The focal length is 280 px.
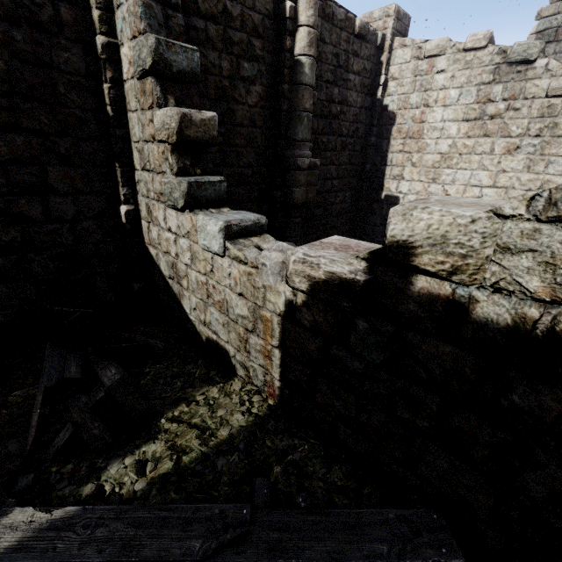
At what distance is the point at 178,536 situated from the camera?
2.23 meters

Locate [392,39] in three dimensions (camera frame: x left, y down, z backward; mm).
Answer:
(-3931, -8495, -9867)

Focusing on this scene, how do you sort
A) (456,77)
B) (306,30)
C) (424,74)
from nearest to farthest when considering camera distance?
(306,30), (456,77), (424,74)

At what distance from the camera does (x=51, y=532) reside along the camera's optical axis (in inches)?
89.1

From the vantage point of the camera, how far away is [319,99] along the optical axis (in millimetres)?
8727

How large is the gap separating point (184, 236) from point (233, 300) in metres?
1.46

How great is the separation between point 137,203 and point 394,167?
936 cm

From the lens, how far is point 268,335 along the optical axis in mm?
3623

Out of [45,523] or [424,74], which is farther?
[424,74]

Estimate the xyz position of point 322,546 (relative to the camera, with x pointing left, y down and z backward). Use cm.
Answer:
(-33, 209, -221)

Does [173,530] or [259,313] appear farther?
[259,313]

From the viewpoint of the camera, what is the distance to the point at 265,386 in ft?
13.1

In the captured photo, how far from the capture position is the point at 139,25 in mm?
4105

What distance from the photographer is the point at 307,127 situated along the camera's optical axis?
7.85 meters

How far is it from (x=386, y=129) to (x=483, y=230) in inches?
429

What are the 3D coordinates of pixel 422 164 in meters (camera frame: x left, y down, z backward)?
(-5.11, -4.20, -10.13)

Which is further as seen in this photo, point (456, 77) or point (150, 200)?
point (456, 77)

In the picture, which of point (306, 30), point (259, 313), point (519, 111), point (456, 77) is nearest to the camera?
point (259, 313)

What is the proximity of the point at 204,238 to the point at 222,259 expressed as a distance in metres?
0.43

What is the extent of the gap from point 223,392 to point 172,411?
0.71m

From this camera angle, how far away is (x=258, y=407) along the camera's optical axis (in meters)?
3.84

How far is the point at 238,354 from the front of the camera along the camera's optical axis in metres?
4.25

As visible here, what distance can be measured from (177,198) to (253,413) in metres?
3.30
